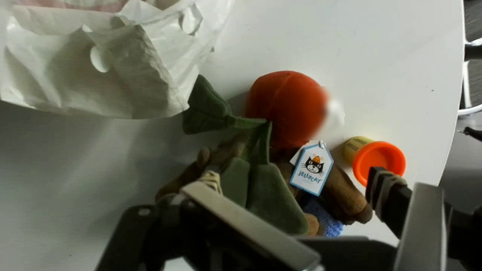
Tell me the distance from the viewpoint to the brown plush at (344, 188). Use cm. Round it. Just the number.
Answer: 30
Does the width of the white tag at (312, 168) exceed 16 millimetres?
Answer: Yes.
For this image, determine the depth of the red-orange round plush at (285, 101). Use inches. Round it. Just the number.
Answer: 10
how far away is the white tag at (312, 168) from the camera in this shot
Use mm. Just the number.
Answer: 287
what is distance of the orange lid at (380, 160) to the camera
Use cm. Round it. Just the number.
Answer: 29
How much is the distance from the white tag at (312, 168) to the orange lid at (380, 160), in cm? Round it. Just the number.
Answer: 7
